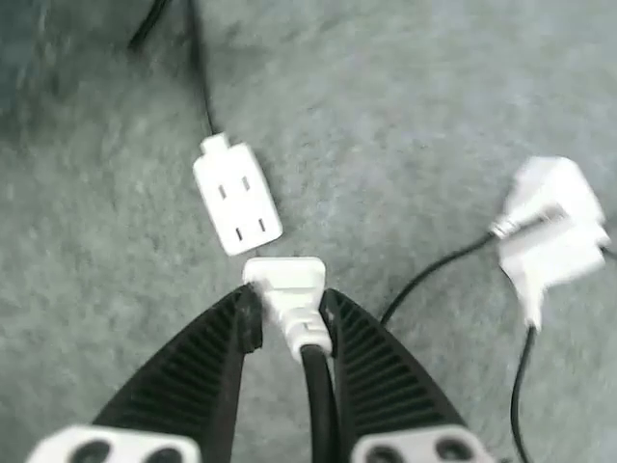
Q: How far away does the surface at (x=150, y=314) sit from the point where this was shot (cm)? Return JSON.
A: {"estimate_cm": 22.5}
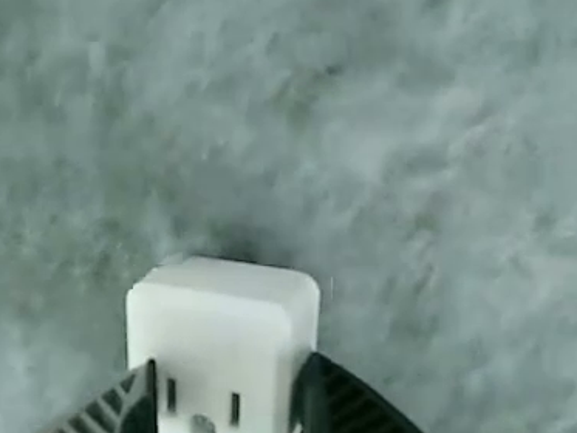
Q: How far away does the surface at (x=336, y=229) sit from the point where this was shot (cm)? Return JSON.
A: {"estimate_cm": 12.5}
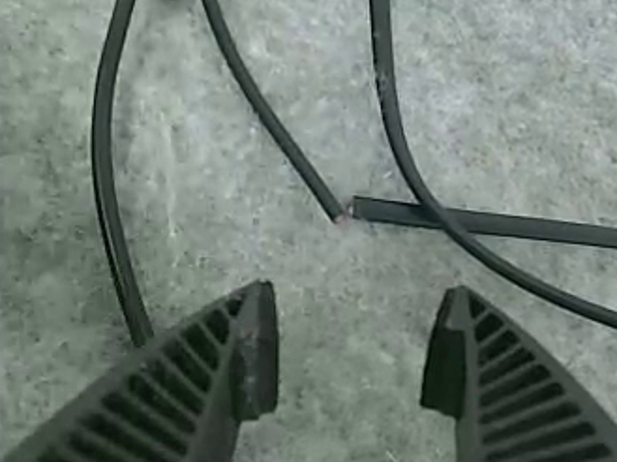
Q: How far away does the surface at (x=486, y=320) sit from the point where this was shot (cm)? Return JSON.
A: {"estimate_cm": 12.7}
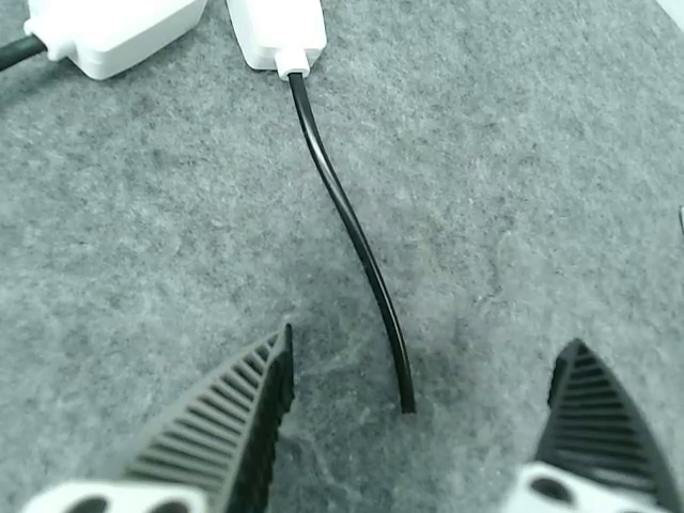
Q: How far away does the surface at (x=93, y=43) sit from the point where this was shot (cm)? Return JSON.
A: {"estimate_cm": 14.2}
